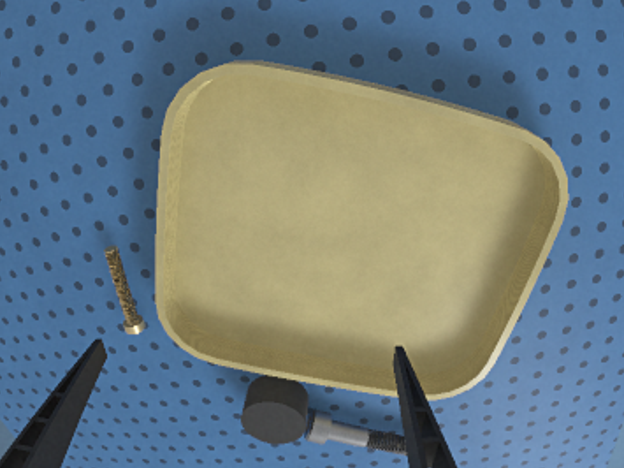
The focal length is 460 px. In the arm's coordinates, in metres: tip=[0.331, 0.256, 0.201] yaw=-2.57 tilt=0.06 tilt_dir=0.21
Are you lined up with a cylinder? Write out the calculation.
Cylinder: at (275, 410)
Spot straight below the gripper: (296, 176)
Offset right in the picture ≈ -0.020 m
Offset up in the picture ≈ -0.193 m
Picture right, in the arm's axes = (cos(yaw), sin(yaw)) = (cos(-2.57), sin(-2.57)) = (-0.841, -0.541)
Picture up, in the arm's axes = (-sin(yaw), cos(yaw)) = (0.541, -0.841)
Move = offset right · picture right + offset up · picture up = -0.020 · (-0.841, -0.541) + (-0.193) · (0.541, -0.841) = (-0.088, 0.173) m
Target = tip + move = (0.331, 0.256) + (-0.088, 0.173) = (0.243, 0.429) m
Distance to move = √((-0.088)² + 0.173²) = 0.194 m
Lined up (within 0.02 m)? 0.194 ≥ 0.02, so no
